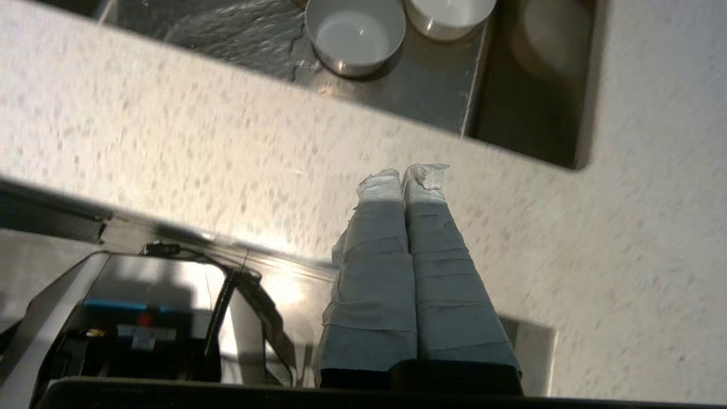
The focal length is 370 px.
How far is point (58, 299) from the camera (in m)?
0.742
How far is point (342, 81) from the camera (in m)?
0.461
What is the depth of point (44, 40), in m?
0.202
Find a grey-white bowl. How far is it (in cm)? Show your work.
Position in the image: (354, 34)
Edge pixels: (309, 39), (403, 39)
Apparent size = 403 - 309 = 94 px
True size: about 11.8 cm
Distance from the camera = focal length * true size / apparent size = 370 * 11.8 / 94 = 46.4 cm
